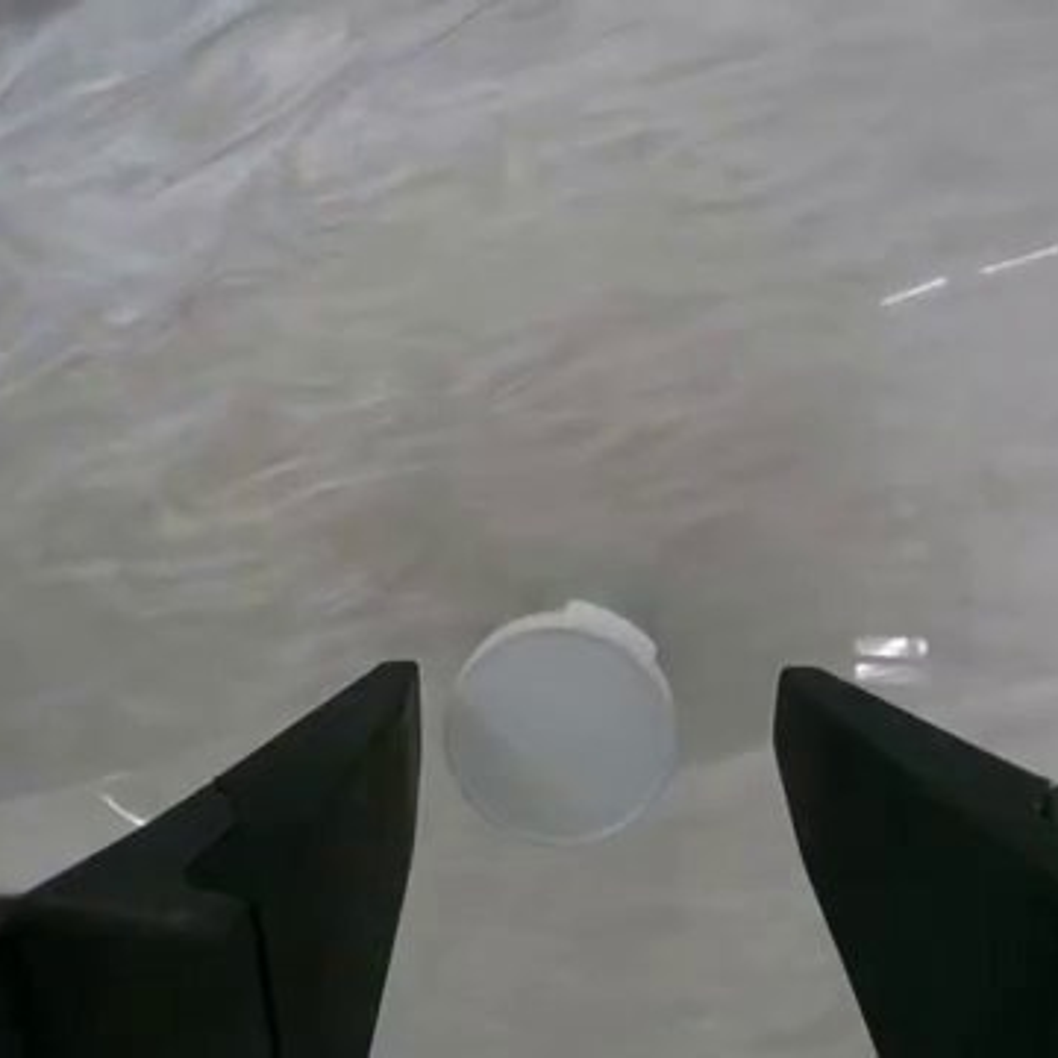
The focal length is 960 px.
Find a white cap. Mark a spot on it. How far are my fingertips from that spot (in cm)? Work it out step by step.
Where the fingertips would meet: pixel (605, 704), depth: about 11.0 cm
White cap: pixel (562, 724), depth: about 10.6 cm
Ahead = object depth - fingertip depth = 10.6 - 11.0 = -0.4 cm
Right of the fingertips: about -0.5 cm
Down from the fingertips: about 0.2 cm
Distance = sqrt(ahead^2 + right^2 + down^2) = sqrt((-0.4)^2 + (-0.5)^2 + 0.2^2) = 0.7 cm
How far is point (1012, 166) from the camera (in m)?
0.15
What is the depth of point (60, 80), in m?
0.17
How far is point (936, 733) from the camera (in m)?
0.09
